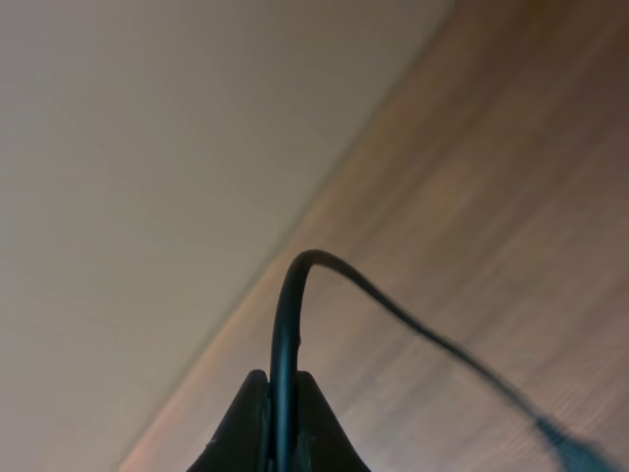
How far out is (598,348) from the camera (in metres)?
0.338

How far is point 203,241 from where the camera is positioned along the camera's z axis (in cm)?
54.0

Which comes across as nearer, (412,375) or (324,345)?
(412,375)

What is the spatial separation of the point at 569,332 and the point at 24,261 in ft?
1.710

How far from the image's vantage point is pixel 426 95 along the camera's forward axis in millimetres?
534

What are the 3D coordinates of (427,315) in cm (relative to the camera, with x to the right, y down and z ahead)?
(11.2, 7.9, 43.3)

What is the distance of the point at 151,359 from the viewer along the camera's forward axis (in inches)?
23.39

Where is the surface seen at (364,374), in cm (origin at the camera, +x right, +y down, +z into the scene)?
(5.2, 14.6, 45.2)

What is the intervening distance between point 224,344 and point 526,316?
0.397 meters

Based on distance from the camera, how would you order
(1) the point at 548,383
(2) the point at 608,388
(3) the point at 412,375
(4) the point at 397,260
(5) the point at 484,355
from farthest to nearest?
(4) the point at 397,260 → (3) the point at 412,375 → (5) the point at 484,355 → (1) the point at 548,383 → (2) the point at 608,388

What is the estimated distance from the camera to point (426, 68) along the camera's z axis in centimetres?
54.9

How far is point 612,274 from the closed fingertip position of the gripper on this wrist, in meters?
0.351

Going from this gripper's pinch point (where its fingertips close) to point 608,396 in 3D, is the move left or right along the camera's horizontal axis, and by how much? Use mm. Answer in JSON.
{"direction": "right", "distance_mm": 221}

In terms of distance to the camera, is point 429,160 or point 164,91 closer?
point 164,91

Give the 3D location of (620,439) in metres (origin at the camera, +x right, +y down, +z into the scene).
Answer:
(0.213, 0.143, 0.312)

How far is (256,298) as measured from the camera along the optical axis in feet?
1.966

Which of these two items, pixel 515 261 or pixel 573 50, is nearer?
pixel 515 261

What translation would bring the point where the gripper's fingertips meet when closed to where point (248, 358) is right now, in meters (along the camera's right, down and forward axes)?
(-0.082, 0.130, 0.472)

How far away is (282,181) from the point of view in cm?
55.6

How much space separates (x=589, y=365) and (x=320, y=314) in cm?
27.1

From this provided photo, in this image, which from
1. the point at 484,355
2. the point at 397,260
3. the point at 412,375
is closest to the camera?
the point at 484,355

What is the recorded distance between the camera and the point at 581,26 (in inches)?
17.36

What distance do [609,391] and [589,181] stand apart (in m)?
0.173

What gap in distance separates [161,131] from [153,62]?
0.070 meters

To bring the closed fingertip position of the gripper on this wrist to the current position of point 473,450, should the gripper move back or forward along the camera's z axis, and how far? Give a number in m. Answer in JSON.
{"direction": "forward", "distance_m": 0.270}

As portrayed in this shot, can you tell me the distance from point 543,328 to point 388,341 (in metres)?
0.144

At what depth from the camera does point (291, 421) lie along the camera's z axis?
0.080 m
